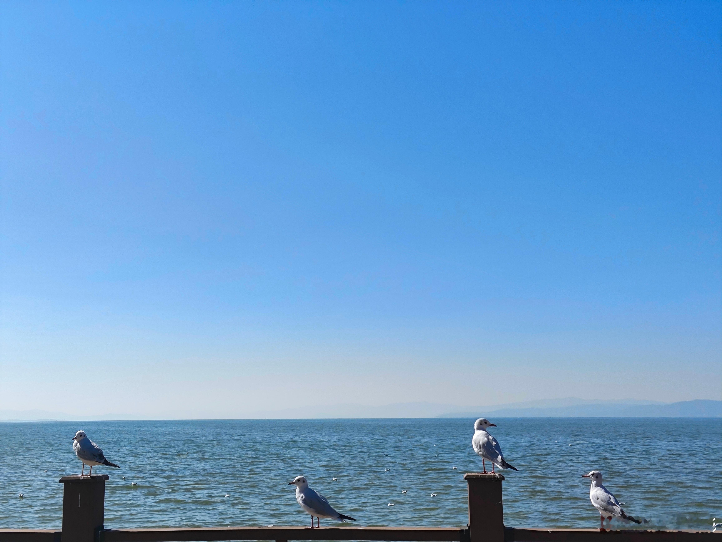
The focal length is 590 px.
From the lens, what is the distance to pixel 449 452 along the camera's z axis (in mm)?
62188

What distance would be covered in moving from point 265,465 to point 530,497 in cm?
2495

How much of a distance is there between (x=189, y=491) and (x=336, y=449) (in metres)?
41.4

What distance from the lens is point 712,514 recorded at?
73.3 feet

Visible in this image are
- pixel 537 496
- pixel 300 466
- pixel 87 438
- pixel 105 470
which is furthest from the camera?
pixel 300 466

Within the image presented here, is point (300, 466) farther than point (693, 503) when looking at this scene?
Yes

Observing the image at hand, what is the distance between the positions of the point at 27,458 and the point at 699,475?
5961 cm

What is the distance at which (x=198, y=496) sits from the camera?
27891 mm

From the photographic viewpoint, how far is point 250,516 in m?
22.1

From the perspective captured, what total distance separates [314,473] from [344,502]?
1454cm

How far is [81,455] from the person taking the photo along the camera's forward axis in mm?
8188

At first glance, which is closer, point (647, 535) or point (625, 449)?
point (647, 535)

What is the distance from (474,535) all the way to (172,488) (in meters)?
30.2

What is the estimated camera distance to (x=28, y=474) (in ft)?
133

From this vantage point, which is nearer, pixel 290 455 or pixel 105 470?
pixel 105 470

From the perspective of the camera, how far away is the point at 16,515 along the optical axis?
75.3 ft

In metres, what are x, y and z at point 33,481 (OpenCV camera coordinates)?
(-19.89, 12.82, 35.59)

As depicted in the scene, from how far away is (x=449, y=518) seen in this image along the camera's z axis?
21.2 m

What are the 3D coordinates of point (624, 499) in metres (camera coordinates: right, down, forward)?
(12.09, 10.48, 26.91)

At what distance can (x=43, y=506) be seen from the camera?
2477 centimetres

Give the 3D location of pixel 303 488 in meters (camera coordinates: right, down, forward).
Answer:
(-0.69, 2.61, 7.05)

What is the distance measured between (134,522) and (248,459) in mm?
32699

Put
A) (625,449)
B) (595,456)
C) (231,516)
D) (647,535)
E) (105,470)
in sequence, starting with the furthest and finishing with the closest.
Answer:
(625,449) > (595,456) > (105,470) > (231,516) > (647,535)
